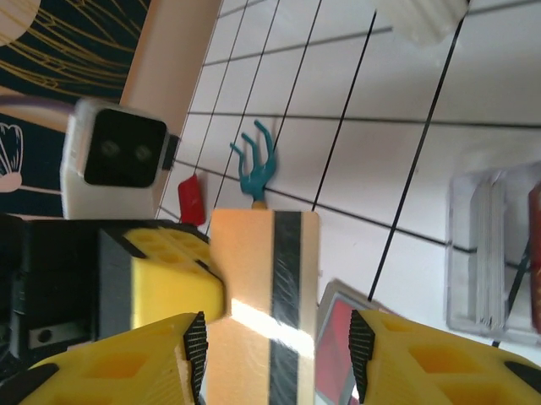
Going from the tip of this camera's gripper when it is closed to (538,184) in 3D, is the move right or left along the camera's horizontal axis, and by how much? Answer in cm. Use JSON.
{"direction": "right", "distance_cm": 16.7}

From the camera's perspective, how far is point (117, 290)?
0.468 ft

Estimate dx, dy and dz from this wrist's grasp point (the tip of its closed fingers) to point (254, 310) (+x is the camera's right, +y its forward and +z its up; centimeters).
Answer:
(-0.8, 3.0, -0.4)

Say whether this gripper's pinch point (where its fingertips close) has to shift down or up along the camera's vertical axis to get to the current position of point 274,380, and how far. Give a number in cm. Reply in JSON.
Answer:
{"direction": "down", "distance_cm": 2.6}

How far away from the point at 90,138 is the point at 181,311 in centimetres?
9.7

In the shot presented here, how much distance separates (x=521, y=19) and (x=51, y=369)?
35.5cm

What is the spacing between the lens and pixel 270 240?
119 mm

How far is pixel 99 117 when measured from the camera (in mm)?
162

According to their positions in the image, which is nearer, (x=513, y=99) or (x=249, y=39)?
(x=513, y=99)

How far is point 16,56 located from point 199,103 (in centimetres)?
30.8

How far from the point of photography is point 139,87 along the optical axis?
67.7cm

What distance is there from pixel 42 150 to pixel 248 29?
16.96 inches

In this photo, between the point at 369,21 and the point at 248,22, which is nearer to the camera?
the point at 369,21

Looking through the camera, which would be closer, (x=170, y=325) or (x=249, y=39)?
(x=170, y=325)

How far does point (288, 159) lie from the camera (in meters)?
0.43

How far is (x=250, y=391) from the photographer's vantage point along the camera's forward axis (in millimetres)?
123

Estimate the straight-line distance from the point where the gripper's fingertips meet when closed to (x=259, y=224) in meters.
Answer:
0.04

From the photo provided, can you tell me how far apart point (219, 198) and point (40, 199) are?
362 mm

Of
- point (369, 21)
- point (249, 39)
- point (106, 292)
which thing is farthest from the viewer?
point (249, 39)

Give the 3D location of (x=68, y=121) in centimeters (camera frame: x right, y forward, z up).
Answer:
(-37.8, 61.9, 15.8)

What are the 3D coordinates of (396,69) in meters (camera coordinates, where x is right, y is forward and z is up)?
(0.127, 0.333, 0.137)

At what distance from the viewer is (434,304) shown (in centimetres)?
26.3

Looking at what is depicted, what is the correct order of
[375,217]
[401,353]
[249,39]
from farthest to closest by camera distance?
[249,39] > [375,217] > [401,353]

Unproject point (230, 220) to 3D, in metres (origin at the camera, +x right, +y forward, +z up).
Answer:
(-0.016, 0.132, -0.006)

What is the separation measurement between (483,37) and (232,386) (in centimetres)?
32.2

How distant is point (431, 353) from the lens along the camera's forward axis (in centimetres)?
7.1

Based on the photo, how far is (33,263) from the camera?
0.15 metres
